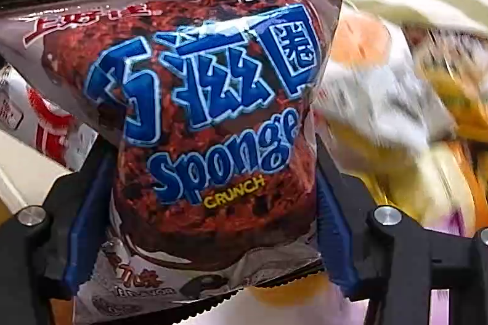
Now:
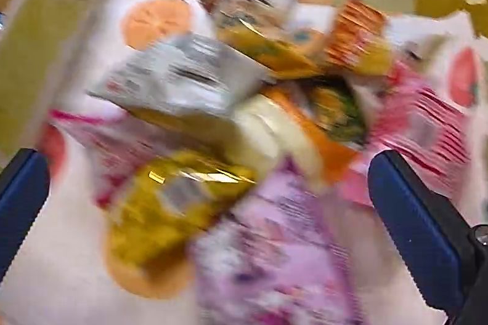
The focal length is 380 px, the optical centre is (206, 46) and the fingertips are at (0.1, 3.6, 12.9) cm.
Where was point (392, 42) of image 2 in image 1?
out of view
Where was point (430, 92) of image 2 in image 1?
out of view
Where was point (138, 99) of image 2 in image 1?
[344, 114]
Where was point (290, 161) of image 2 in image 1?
[457, 217]
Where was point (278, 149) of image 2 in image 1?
[448, 202]
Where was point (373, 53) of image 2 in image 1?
out of view
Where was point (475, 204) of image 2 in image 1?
out of view
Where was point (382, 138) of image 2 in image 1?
out of view
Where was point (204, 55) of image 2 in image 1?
[414, 91]
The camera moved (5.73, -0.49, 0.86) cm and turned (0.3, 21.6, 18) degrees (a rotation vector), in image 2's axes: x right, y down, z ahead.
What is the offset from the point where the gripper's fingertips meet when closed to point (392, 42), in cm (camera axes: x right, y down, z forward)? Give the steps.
In image 1: out of view, so can't triangulate
Estimated depth ≈ 29.1 cm
Right of the camera ≈ 15.6 cm
Down from the camera ≈ -0.3 cm
Offset = (right, down, depth) - fingertips = (15.6, -0.3, 29.1) - (0.1, 3.6, 12.9) = (15.5, -3.9, 16.2) cm
Between the fingers? no
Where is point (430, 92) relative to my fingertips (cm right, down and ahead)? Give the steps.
In image 1: out of view, so can't triangulate
Estimated depth ≈ 25.3 cm
Right of the camera ≈ 17.2 cm
Down from the camera ≈ 3.5 cm
Offset = (right, down, depth) - fingertips = (17.2, 3.5, 25.3) - (0.1, 3.6, 12.9) = (17.1, -0.1, 12.4) cm
Between the fingers? no
